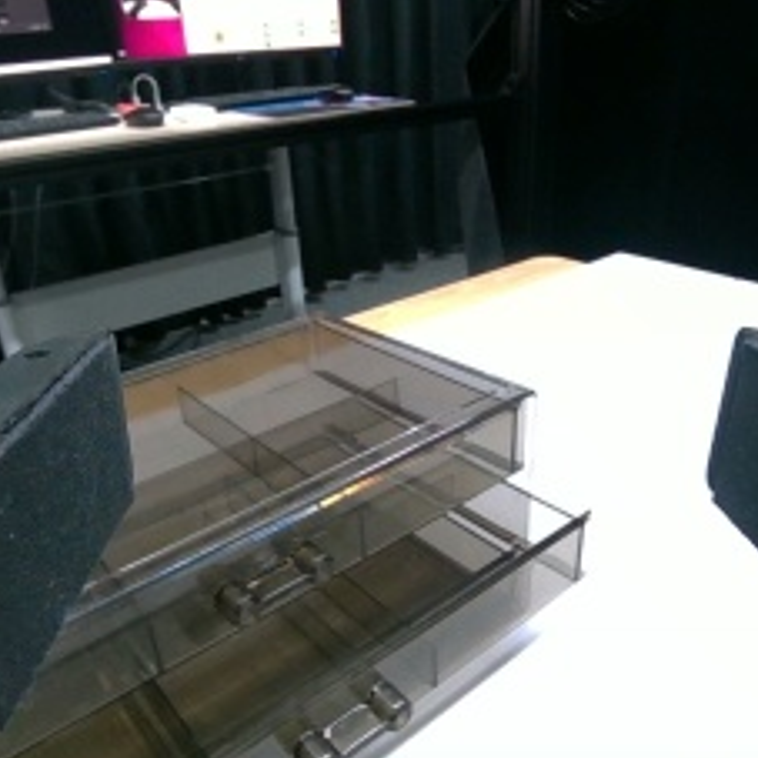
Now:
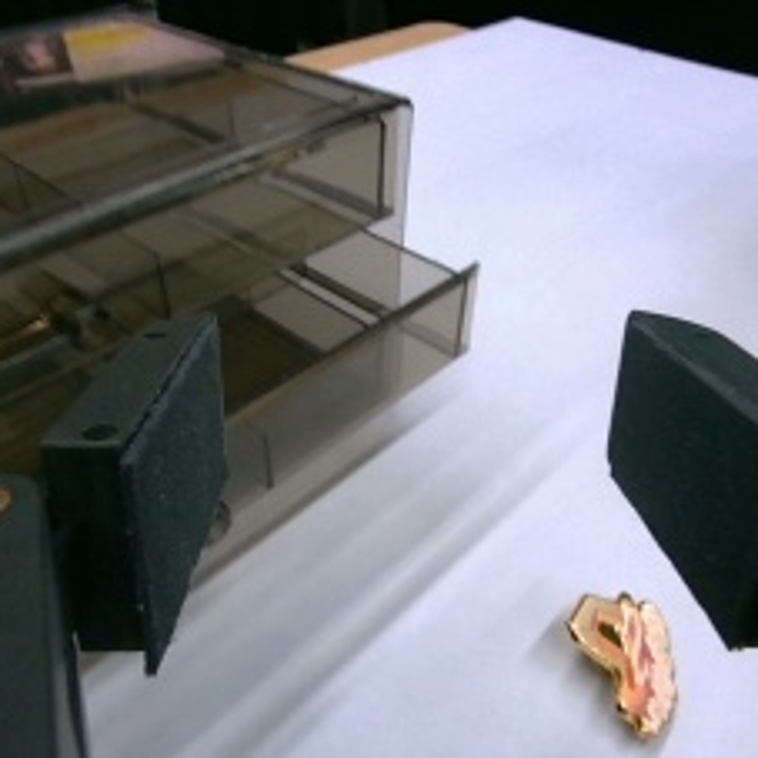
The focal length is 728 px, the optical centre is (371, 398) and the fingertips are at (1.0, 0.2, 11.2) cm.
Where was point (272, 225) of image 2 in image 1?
[432, 471]
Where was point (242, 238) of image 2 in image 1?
[411, 483]
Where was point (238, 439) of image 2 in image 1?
[417, 646]
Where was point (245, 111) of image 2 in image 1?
[411, 389]
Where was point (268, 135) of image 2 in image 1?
[437, 422]
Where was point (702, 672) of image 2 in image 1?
out of view
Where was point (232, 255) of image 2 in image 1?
[403, 496]
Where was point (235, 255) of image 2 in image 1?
[405, 496]
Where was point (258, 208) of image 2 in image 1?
[428, 471]
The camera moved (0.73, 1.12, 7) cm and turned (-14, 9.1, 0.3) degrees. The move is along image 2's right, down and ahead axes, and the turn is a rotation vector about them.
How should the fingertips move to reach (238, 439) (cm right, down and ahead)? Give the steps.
Same point in image 1: (417, 646)
Lens distortion: small
Without the rotation = (417, 646) rotated by (14, -9.1, -0.3) degrees = (302, 459)
Disparity in x = 302 - 238 = 64 px
Pixels from centre = 302 - 371 = -69 px
Depth = (focal length * move right - pixels from centre * move ahead) / disparity = (728 * 0.73 - (-69) * 7) / 64 = (531.44 - (-483)) / 64 = 1014.44 / 64 = 15.9 cm
Right of the camera = (x - centre x) * depth / focal length = (238 - 371) * 15.9 / 728 = -2.9 cm
Down from the camera = (y - centre y) * depth / focal length = (439 - 398) * 15.9 / 728 = 0.9 cm
Offset = (right, down, depth) - fingertips = (-2.9, 0.9, 15.9) - (1.0, 0.2, 11.2) = (-3.9, 0.7, 4.7) cm
Between the fingers? no
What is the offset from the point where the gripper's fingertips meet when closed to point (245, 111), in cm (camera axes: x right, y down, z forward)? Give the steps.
Same point in image 1: (411, 389)
Lens distortion: small
Without the rotation = (411, 389) rotated by (14, -9.1, -0.3) degrees = (293, 206)
Disparity in y = 206 - 111 = 95 px
Pixels from centre = 206 - 398 = -192 px
Depth = (focal length * move down - pixels from centre * move ahead) / disparity = (728 * 1.12 - (-192) * 7) / 95 = (815.36 - (-1344)) / 95 = 2159.36 / 95 = 22.7 cm
Right of the camera = (x - centre x) * depth / focal length = (245 - 371) * 22.7 / 728 = -3.9 cm
Down from the camera = (y - centre y) * depth / focal length = (111 - 398) * 22.7 / 728 = -8.9 cm
Offset = (right, down, depth) - fingertips = (-3.9, -8.9, 22.7) - (1.0, 0.2, 11.2) = (-4.9, -9.1, 11.5) cm
Between the fingers? no
